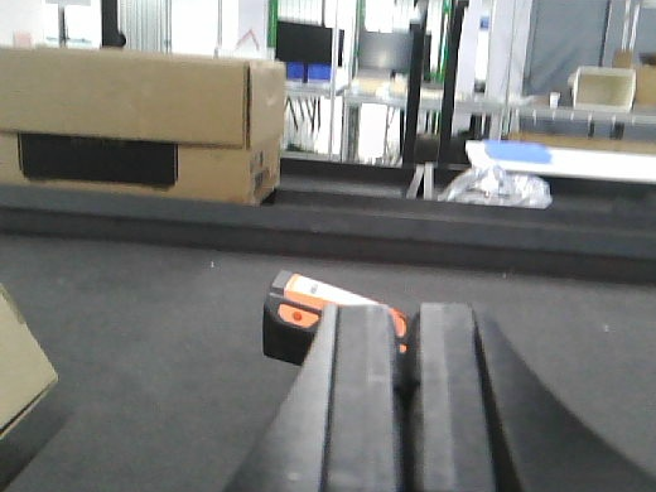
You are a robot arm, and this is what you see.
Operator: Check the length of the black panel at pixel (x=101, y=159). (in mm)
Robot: 245 mm
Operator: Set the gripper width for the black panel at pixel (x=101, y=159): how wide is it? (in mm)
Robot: 71 mm
